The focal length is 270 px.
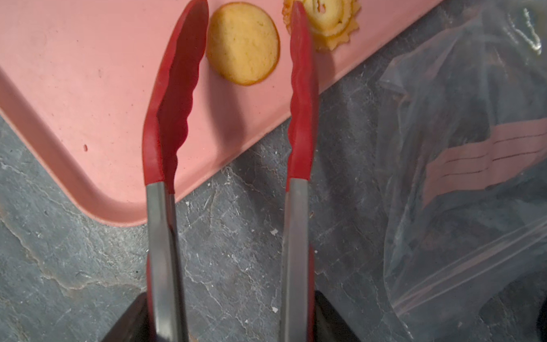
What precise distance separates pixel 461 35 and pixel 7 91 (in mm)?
223

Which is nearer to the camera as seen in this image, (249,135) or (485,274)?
(249,135)

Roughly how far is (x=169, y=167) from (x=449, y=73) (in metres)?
0.126

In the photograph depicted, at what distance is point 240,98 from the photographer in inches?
6.13

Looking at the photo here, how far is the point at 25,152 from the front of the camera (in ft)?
0.444

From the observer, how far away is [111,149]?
14.4 centimetres

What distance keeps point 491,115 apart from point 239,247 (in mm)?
154

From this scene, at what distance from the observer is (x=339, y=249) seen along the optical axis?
0.642ft

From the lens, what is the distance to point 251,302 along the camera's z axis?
0.188 meters

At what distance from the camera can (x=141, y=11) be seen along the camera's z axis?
0.441 feet

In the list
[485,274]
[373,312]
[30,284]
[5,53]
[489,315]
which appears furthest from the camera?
[489,315]

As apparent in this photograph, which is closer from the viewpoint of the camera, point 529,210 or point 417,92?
point 417,92

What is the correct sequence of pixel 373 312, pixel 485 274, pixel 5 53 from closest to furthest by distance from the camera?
1. pixel 5 53
2. pixel 485 274
3. pixel 373 312

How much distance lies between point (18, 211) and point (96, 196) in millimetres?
48

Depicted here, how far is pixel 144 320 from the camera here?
0.078 meters

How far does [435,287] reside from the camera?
19.2cm

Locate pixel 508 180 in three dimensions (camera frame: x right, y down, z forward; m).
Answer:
(0.140, 0.005, 0.191)

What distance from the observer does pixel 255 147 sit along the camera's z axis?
16.8 cm

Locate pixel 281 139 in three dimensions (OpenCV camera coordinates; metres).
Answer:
(0.003, -0.019, 0.170)

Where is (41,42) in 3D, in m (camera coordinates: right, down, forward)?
(-0.124, -0.064, 0.125)

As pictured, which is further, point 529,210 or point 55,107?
point 529,210

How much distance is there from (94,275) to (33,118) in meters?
0.095

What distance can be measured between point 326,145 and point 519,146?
104mm
